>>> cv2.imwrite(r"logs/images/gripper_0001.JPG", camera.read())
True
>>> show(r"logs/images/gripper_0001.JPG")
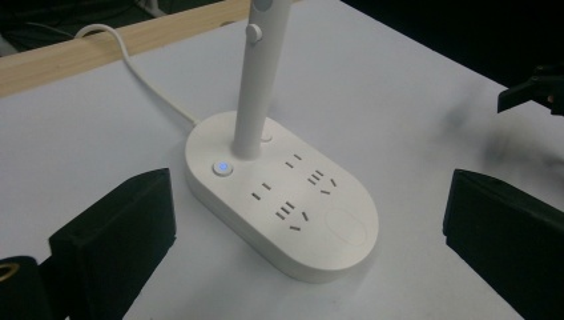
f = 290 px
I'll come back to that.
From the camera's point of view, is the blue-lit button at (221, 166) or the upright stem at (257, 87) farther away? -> the blue-lit button
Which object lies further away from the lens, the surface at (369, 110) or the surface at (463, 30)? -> the surface at (463, 30)
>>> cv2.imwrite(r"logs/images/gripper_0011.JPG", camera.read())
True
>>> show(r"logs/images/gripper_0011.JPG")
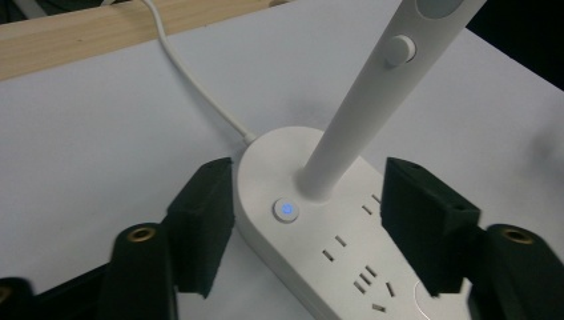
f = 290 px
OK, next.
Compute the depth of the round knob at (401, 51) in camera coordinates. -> about 9.5cm
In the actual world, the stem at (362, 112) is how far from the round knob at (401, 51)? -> about 3.2cm
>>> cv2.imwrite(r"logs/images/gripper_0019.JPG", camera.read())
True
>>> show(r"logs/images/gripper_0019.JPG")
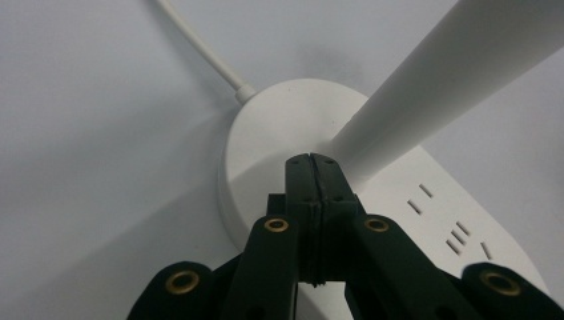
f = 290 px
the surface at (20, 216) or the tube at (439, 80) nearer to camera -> the tube at (439, 80)
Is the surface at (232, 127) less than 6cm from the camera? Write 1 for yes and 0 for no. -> 0
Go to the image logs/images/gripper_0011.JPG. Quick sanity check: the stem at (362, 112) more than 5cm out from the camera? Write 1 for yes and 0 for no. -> 1
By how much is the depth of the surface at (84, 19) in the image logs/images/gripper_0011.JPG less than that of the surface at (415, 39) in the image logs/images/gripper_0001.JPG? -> 33.9cm
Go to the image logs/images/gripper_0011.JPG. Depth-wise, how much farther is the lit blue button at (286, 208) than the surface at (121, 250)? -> about 11.3cm
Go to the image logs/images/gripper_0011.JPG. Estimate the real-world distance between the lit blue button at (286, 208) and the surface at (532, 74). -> about 47.9cm
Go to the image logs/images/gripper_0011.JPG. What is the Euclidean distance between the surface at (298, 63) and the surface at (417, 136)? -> about 14.4cm
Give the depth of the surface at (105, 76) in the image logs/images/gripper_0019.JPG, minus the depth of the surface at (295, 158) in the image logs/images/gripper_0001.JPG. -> -11.2cm
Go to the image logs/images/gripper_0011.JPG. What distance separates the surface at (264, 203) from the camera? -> about 17.6cm
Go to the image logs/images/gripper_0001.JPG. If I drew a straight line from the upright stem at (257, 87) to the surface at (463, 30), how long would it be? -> about 60.2cm
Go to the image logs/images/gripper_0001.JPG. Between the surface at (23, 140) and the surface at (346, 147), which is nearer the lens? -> the surface at (23, 140)
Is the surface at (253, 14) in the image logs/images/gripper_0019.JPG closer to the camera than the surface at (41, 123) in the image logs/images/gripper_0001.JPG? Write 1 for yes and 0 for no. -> 1
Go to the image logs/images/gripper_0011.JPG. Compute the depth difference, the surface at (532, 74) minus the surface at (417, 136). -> about 13.8cm
